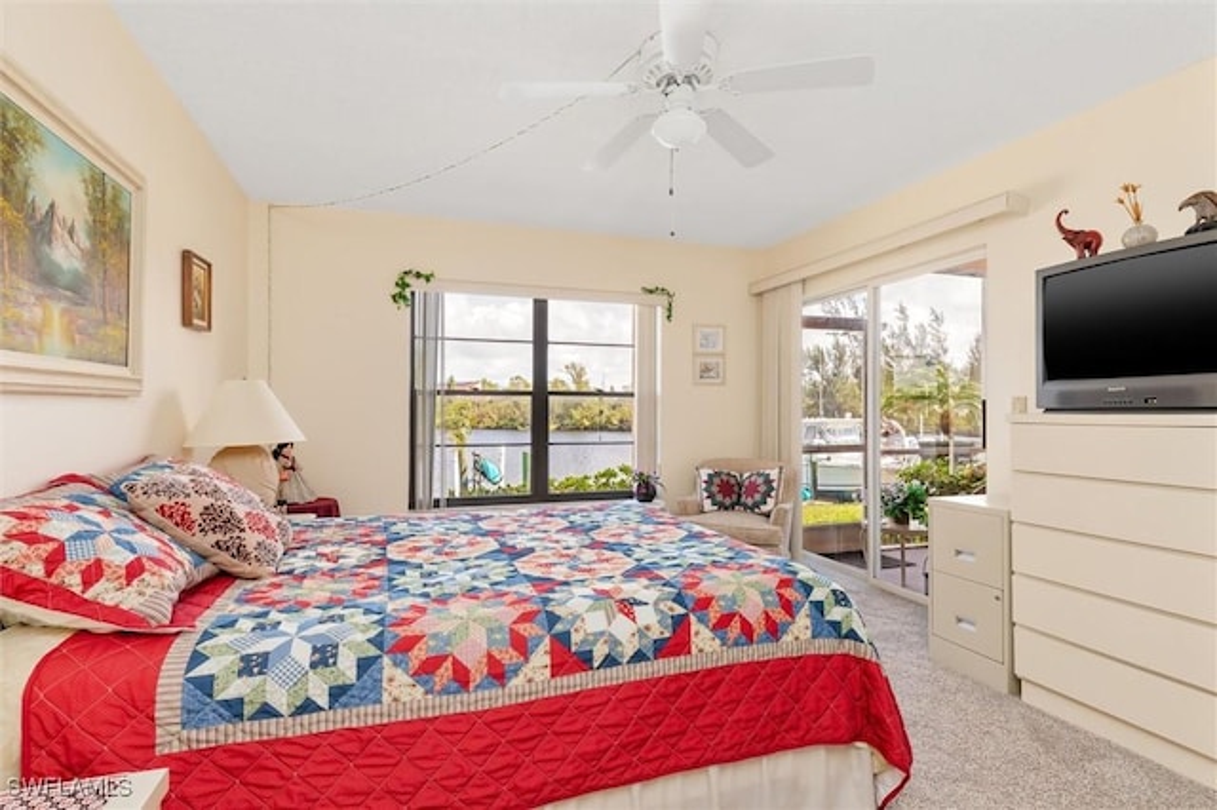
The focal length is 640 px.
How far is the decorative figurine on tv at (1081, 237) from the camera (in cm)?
269.1
